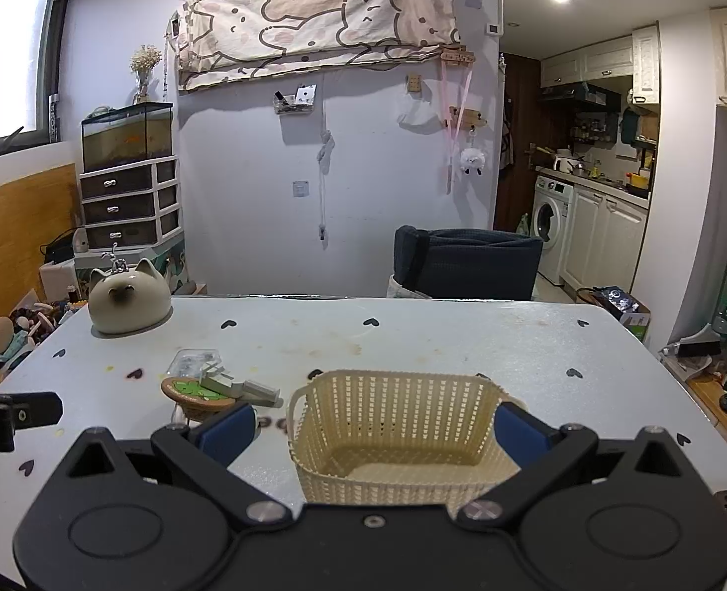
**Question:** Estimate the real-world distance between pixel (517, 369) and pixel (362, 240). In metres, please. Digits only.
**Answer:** 0.88

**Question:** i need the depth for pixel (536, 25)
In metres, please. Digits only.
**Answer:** 1.84

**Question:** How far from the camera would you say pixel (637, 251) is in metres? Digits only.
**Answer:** 1.67

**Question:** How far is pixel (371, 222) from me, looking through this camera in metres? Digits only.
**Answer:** 1.29

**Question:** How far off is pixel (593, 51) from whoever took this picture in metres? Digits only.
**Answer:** 1.85

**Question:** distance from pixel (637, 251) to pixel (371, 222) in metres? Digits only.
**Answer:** 1.56

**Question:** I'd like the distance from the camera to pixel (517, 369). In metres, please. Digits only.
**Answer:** 0.52

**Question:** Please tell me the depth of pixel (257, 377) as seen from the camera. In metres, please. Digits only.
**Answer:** 0.51

